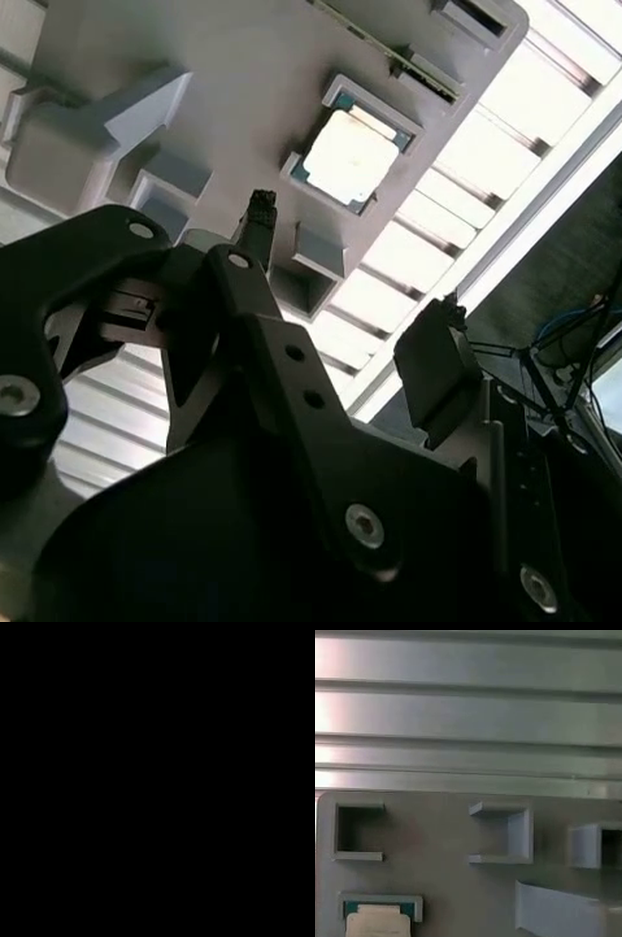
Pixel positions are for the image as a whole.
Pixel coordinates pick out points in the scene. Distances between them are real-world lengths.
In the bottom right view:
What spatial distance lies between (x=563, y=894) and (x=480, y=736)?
0.141m

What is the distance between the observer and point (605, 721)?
0.367 m

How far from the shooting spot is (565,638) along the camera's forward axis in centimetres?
37.1

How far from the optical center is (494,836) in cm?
33.4

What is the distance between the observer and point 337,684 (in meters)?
0.337

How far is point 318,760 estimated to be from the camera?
1.070 ft

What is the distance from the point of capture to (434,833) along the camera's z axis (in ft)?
1.072

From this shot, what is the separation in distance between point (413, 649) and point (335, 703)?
0.070 meters

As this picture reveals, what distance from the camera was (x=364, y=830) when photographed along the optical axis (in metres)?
0.318

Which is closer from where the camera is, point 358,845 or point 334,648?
point 358,845

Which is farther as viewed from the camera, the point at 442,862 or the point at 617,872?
the point at 617,872

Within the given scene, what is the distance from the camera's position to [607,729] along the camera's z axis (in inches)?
14.45

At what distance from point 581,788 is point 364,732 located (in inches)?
6.43

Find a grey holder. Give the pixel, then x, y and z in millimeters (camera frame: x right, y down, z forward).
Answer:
(478,916), at (7, 94, 324)

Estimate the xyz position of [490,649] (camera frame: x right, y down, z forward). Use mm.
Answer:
(14, -98, 360)

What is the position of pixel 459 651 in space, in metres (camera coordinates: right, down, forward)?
(-0.008, -0.096, 0.356)

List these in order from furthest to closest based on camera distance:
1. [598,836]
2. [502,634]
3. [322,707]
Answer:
1. [502,634]
2. [322,707]
3. [598,836]

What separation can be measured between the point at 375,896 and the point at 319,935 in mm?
51
